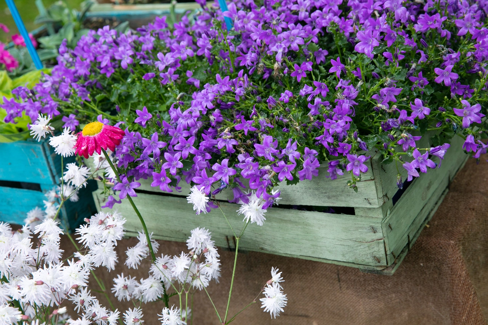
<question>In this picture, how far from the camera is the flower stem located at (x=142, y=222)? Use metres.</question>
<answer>0.67 m</answer>
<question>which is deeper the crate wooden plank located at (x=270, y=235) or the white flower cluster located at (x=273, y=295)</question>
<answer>The crate wooden plank</answer>
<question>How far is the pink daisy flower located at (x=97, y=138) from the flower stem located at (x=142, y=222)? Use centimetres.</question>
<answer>10 cm</answer>
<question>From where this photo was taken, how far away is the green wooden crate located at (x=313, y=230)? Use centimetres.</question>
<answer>70 cm</answer>
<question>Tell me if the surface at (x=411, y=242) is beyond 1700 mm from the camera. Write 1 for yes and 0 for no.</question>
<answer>0</answer>
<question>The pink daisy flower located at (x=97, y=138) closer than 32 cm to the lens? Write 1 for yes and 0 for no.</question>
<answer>0</answer>
